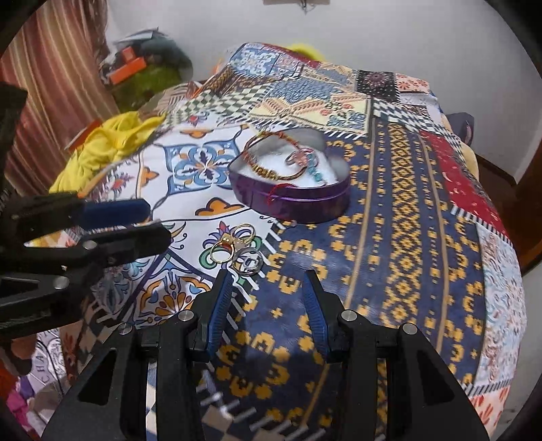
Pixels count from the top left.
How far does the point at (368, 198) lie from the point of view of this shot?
Approx. 6.4 inches.
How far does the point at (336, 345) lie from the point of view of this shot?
Approx. 2.6 inches.
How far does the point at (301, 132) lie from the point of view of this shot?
Approx. 7.7 inches.
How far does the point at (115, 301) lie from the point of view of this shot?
Approx. 4.4 inches.
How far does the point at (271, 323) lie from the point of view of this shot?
Approx. 4.6 inches.
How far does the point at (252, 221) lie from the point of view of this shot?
Approx. 6.8 inches.
